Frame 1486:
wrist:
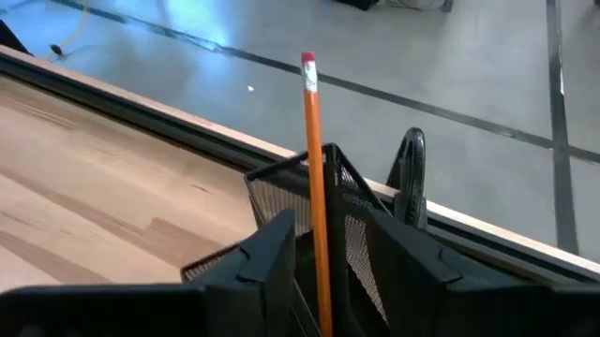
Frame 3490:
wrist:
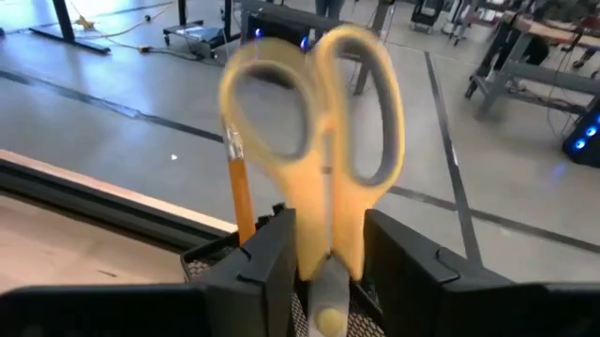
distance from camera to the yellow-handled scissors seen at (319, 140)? Estimated at 12 centimetres.
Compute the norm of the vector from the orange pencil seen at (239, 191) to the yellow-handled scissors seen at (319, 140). About 4 centimetres, straight-line.
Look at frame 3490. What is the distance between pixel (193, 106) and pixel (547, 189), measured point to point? It comes to 265 centimetres.
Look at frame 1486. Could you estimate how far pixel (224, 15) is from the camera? Approximately 242 centimetres.
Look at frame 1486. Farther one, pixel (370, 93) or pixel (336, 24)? Pixel (336, 24), it's more distant.
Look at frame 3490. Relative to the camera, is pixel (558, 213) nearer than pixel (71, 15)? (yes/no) yes
